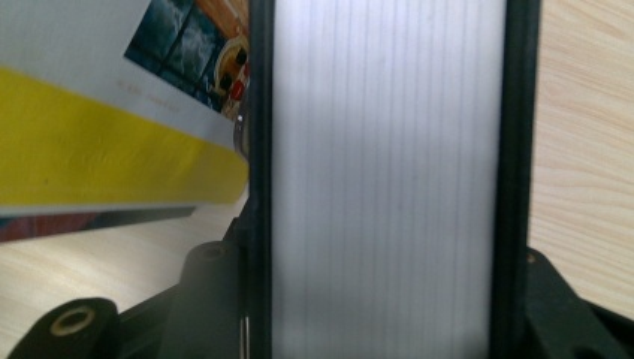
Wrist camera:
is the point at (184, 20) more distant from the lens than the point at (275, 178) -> yep
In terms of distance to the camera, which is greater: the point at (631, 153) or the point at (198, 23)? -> the point at (631, 153)
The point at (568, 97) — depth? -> ~0.264m
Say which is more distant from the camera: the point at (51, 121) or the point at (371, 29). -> the point at (51, 121)
